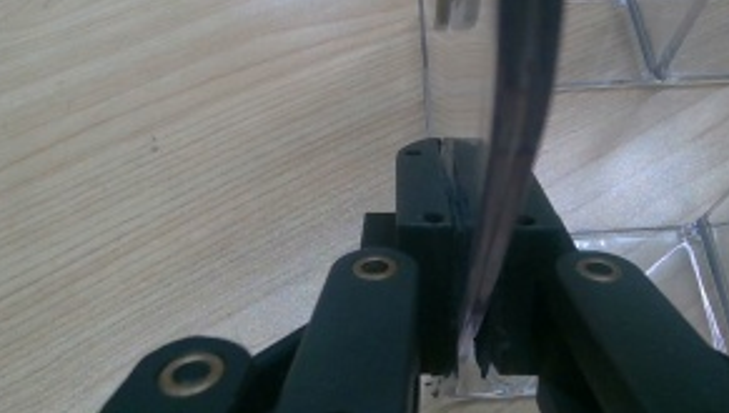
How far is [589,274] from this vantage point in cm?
7.4

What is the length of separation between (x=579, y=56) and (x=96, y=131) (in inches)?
6.81

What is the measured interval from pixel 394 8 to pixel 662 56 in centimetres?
10.1

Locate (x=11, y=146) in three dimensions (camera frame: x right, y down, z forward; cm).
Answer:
(-12.0, -2.1, 19.8)

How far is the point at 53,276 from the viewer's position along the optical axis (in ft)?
0.572

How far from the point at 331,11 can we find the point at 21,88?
0.382 feet

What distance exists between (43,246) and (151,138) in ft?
0.153

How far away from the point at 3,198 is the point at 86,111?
39 mm

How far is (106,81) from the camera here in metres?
0.207

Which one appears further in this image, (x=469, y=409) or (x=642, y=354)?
(x=469, y=409)

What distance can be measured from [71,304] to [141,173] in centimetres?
4.5

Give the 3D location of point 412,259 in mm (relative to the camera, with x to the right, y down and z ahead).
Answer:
(7, 8, 81)

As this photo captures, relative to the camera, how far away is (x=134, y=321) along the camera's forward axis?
165 mm

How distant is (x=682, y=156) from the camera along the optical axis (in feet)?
0.549

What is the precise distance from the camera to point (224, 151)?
18.8 centimetres

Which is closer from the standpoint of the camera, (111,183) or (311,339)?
(311,339)

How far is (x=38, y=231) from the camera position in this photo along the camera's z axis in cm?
18.2

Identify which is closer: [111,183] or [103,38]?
[111,183]

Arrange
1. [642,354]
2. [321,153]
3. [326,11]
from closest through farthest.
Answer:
1. [642,354]
2. [321,153]
3. [326,11]

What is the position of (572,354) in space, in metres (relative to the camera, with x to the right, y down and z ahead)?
(0.028, 0.020, 0.071)

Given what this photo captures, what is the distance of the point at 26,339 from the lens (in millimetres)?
167

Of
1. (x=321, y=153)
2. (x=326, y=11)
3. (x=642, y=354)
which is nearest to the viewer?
(x=642, y=354)

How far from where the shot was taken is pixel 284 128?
0.620ft
